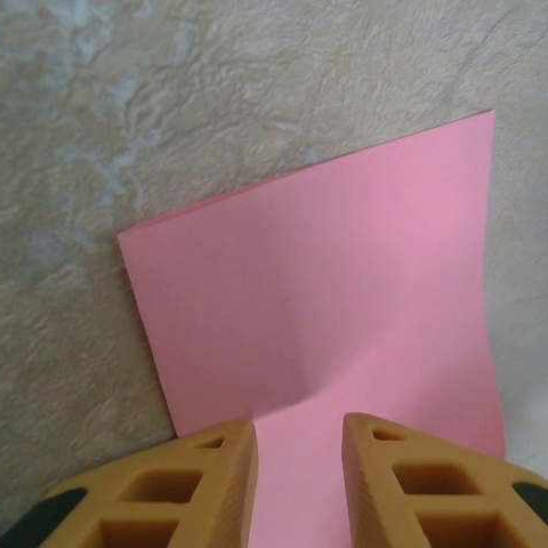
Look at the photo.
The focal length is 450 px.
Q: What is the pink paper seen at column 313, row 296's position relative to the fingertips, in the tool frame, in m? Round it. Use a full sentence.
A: The hand-frame displacement from the fingertips to the pink paper is 0.00 meters right, 0.03 meters up and 0.01 meters forward.
